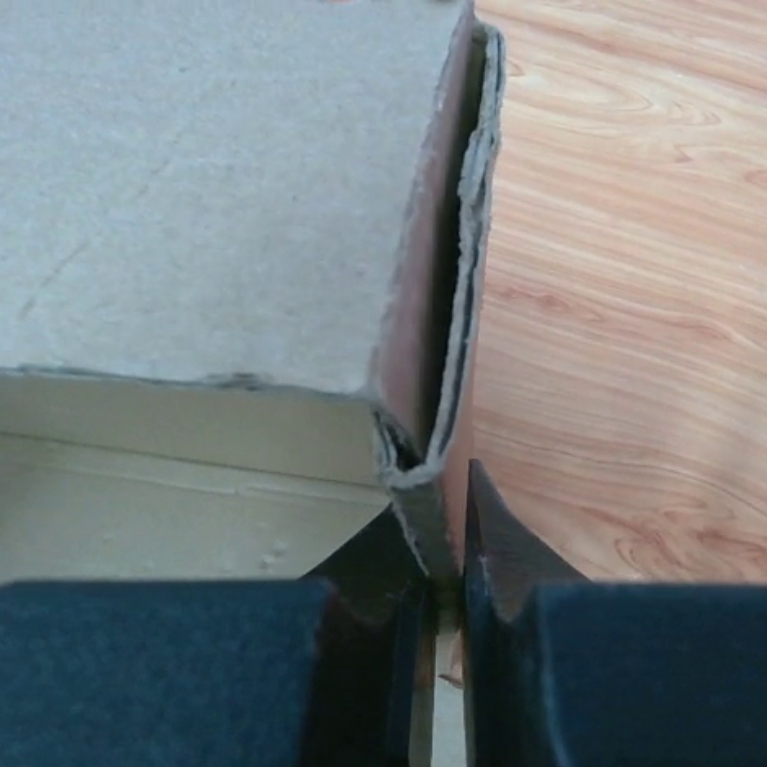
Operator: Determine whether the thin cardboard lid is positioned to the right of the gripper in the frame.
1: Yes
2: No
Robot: 2
